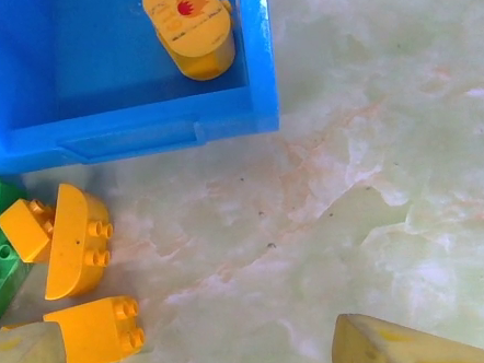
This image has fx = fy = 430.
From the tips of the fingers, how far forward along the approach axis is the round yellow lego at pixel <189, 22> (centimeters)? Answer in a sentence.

Only counting the approach direction, the round yellow lego at pixel <189, 22> is forward of the fingertip plane by 18.5 cm.

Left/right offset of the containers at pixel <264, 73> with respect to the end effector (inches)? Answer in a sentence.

The lateral shift required before the jaws line up with the containers at pixel <264, 73> is 1.2 in right.

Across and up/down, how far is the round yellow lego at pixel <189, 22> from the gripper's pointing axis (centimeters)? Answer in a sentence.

To center the round yellow lego at pixel <189, 22> on the tool axis, the gripper moves 0.2 cm left and 4.8 cm up.

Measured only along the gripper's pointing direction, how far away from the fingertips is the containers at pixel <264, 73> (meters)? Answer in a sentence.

In the gripper's forward direction, the gap from the tips to the containers at pixel <264, 73> measures 0.117 m.

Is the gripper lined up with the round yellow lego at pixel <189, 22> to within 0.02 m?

No.

